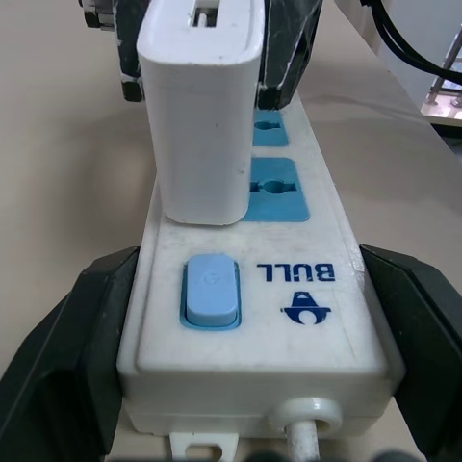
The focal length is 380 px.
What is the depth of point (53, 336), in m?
0.065
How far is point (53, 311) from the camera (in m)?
0.071
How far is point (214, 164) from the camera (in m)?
0.086
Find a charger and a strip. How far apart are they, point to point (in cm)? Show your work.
Charger: pixel (200, 107), depth ≈ 7.5 cm
Strip: pixel (307, 317), depth ≈ 8.1 cm
Gap in the image plane ≈ 4.9 cm
Depth gap = 8.1 - 7.5 = 0.6 cm
Straight-line distance = √(gap in the image plane² + depth gap²) = √(4.9² + 0.6²) = 4.9 cm
